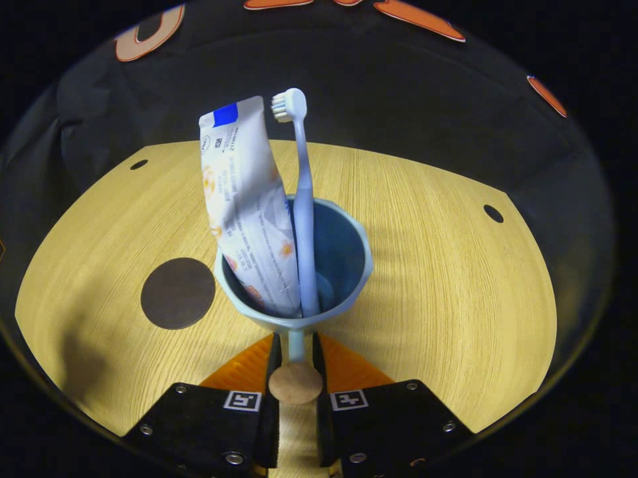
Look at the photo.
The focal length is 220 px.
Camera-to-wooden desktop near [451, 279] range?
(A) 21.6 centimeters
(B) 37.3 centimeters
(A) 21.6 centimeters
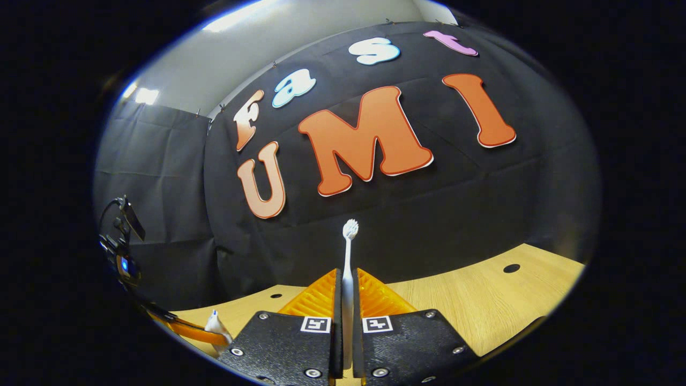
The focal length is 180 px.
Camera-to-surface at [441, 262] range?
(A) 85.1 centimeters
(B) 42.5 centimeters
(B) 42.5 centimeters
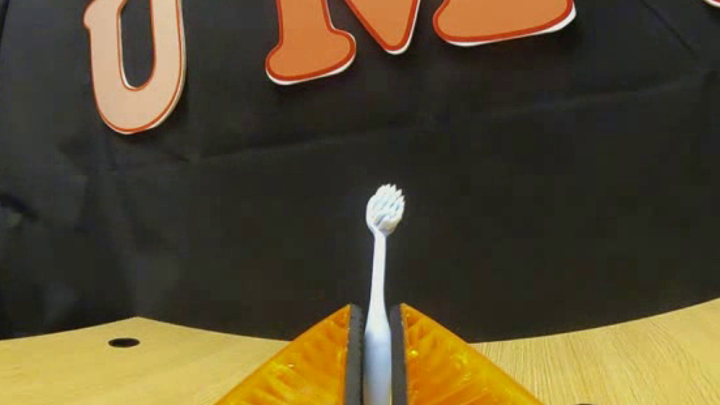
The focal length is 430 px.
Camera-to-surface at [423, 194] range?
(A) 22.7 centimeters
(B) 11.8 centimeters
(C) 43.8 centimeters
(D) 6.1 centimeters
(C) 43.8 centimeters
